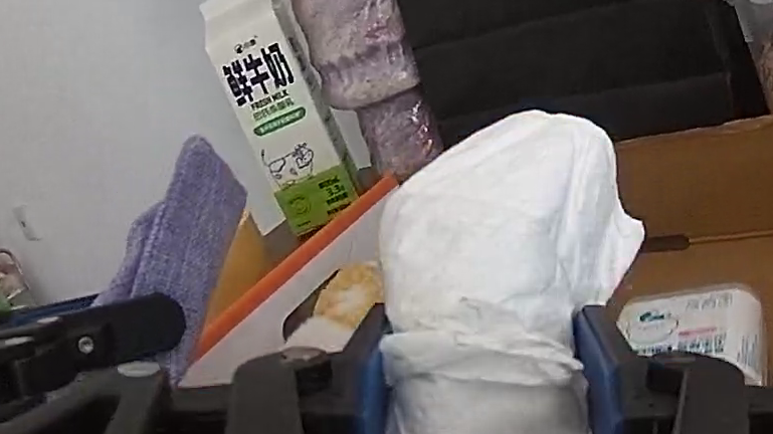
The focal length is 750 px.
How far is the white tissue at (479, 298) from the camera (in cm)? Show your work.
Real size ≈ 3.9 cm
Endpoints: (385, 295), (596, 303)
Size in pixels = √((596 - 385)² + (303 - 295)²) = 211 px
Distance from the camera = focal length · real size / size in pixels = 750 · 3.9 / 211 = 13.9 cm
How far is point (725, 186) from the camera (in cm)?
39.7
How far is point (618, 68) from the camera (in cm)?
53.8
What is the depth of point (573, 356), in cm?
12.3
